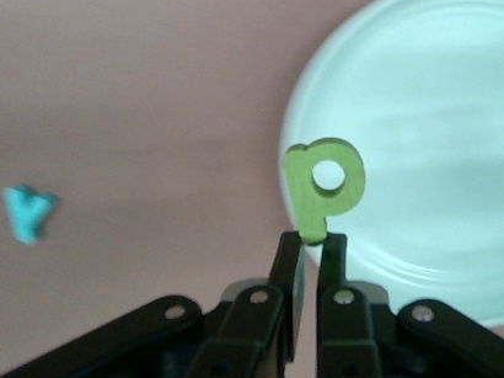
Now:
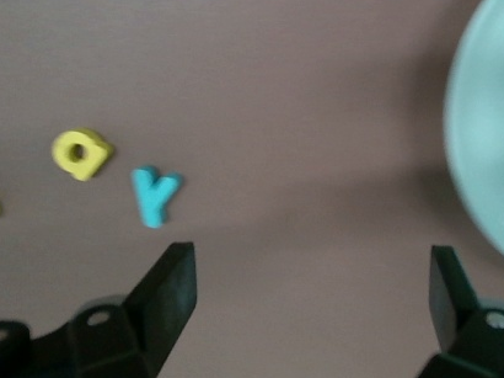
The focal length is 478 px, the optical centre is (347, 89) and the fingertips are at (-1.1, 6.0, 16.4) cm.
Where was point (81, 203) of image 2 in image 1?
out of view
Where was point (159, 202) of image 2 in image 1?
[31, 219]
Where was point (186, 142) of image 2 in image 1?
[58, 165]
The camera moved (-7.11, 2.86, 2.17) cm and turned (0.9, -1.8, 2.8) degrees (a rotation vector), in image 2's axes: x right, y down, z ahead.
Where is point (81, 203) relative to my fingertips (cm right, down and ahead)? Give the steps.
Match in image 1: out of view, so can't triangulate
Depth ~ 27.2 cm
Right of the camera ~ -15.3 cm
Down from the camera ~ 6.6 cm
Offset = (right, down, depth) - fingertips = (-15.3, 6.6, 27.2) - (-1.1, 6.0, 16.4) = (-14.2, 0.6, 10.8) cm
Between the fingers? no
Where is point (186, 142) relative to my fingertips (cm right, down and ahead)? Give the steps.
Match in image 1: (58, 165)
Lens distortion: small
Without the rotation = (58, 165) rotated by (-0.9, 1.8, -2.8) degrees = (81, 185)
Shift in x = 81 - 186 = -105 px
Pixels from centre = 81 - 347 = -266 px
Depth = (focal length * move right - pixels from centre * move ahead) / shift = (478 * (-7.11) - (-266) * 2.17) / (-105) = (-3398.58 - (-577.22)) / (-105) = -2821.36 / (-105) = 26.9 cm
Right of the camera = (x - centre x) * depth / focal length = (186 - 347) * 26.9 / 478 = -9.1 cm
Down from the camera = (y - centre y) * depth / focal length = (142 - 89) * 26.9 / 478 = 3.0 cm
Offset = (right, down, depth) - fingertips = (-9.1, 3.0, 26.9) - (-1.1, 6.0, 16.4) = (-8.0, -3.0, 10.5) cm
Between the fingers? no
